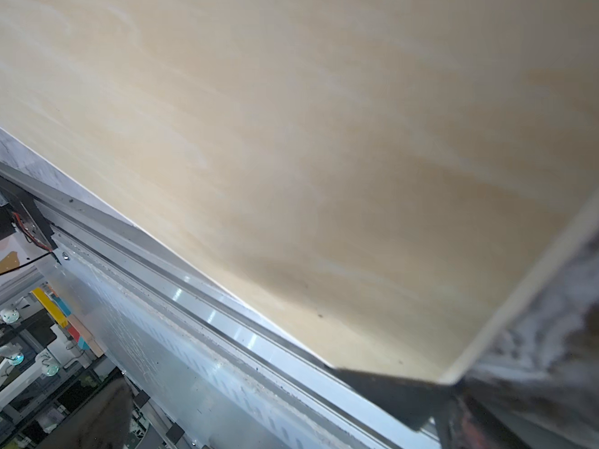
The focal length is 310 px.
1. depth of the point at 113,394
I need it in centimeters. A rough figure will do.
About 8 centimeters from the camera.
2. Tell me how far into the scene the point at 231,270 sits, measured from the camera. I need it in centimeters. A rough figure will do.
The point at 231,270 sits about 11 centimeters away.
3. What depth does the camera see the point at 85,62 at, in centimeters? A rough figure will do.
9 centimeters, roughly.
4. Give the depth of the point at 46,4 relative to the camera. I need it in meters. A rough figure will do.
It's roughly 0.08 meters from the lens.
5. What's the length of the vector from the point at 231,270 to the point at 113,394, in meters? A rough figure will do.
Roughly 0.05 meters in a straight line.
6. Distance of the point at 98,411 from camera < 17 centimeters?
Yes.
